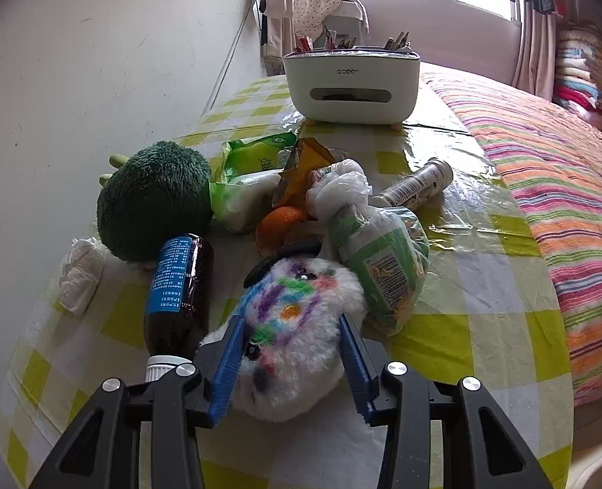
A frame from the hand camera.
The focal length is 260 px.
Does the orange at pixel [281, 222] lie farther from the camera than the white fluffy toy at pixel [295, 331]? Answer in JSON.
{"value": true}
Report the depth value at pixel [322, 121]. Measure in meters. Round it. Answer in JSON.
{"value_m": 0.37}
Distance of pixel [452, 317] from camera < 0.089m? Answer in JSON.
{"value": false}
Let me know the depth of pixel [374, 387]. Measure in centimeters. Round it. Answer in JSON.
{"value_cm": 7}
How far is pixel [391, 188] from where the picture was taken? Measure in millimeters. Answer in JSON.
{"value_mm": 201}
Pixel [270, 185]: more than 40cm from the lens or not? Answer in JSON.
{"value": false}
